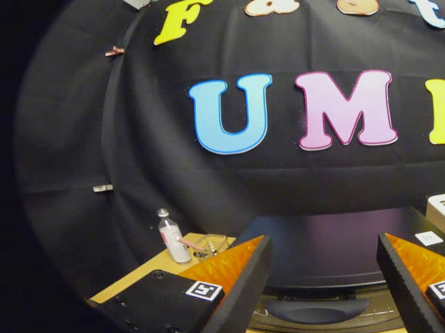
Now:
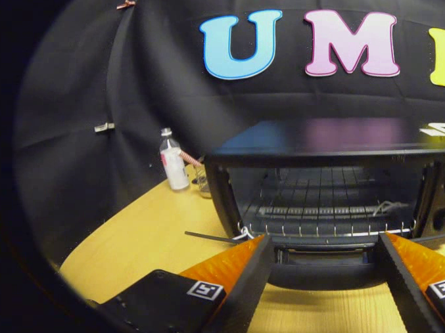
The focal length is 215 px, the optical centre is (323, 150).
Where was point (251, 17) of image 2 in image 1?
[240, 82]
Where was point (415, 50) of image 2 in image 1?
[412, 109]
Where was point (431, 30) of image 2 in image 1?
[428, 83]
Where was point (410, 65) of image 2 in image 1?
[408, 127]
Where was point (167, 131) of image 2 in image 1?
[163, 212]
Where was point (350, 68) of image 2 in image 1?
[345, 140]
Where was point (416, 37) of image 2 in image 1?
[412, 94]
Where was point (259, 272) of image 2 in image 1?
on the gripper
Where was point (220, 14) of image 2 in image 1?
[209, 77]
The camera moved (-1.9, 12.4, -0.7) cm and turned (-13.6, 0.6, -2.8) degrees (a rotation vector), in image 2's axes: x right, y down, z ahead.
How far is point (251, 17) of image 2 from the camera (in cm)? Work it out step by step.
Match in image 1: (240, 82)
Lens distortion: too large to triangulate
Depth by eye ≈ 63.3 cm
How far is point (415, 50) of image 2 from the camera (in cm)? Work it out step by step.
Match in image 1: (412, 109)
Lens distortion: too large to triangulate
Depth by eye ≈ 75.7 cm
